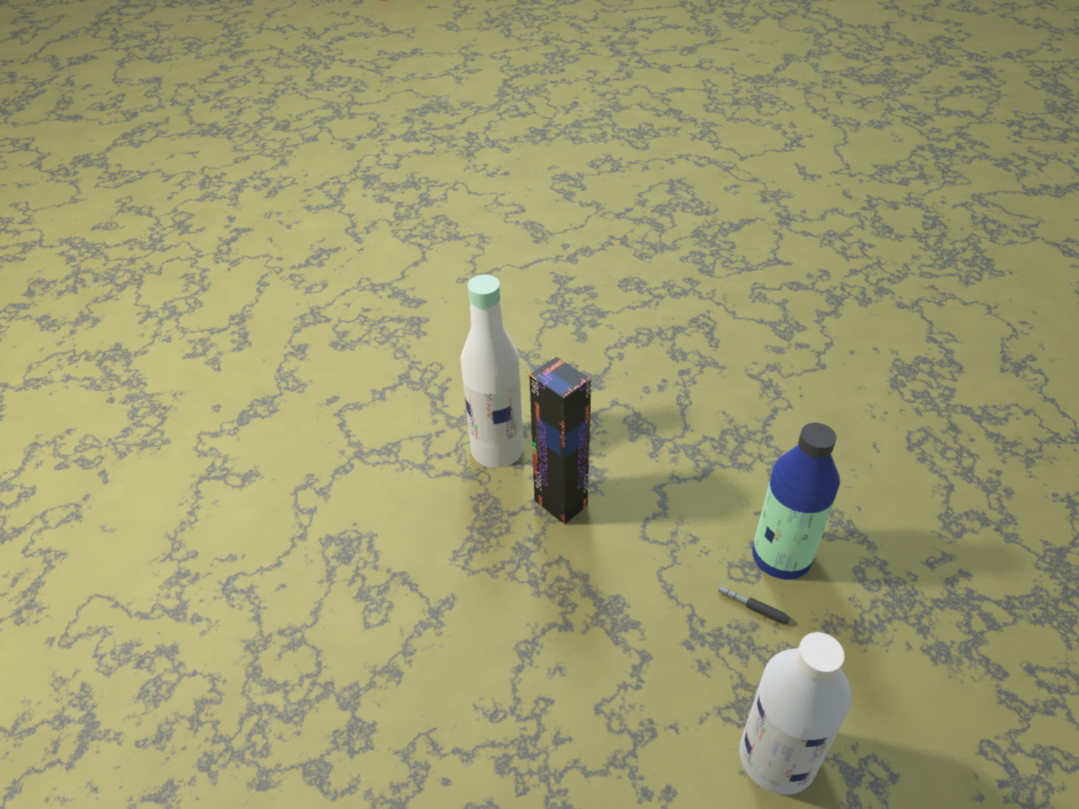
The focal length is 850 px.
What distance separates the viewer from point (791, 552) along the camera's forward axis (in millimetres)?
805

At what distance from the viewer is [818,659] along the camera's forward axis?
1.931ft

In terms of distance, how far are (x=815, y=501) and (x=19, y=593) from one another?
2.540 ft

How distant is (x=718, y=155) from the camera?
1.435 m

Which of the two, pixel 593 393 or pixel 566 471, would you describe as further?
pixel 593 393

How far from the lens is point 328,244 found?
4.168ft

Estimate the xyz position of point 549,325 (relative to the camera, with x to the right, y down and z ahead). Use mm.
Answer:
(14, -104, 1124)

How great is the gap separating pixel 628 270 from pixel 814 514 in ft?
1.788

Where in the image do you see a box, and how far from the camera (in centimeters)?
(560, 438), 80.1 centimeters

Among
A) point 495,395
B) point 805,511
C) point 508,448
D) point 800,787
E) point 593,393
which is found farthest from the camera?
point 593,393

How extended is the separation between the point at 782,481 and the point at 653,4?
1.526 m

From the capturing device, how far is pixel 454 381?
1.051 meters

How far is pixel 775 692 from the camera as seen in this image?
61.9 cm

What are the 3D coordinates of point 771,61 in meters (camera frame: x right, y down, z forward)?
(0.466, -0.687, 1.699)

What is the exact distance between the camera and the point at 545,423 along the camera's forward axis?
31.83 inches

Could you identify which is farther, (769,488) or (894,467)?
(894,467)

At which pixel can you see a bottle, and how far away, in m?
(491, 379), 0.855 m

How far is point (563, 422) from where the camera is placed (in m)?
0.783

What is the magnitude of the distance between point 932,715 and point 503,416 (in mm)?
485
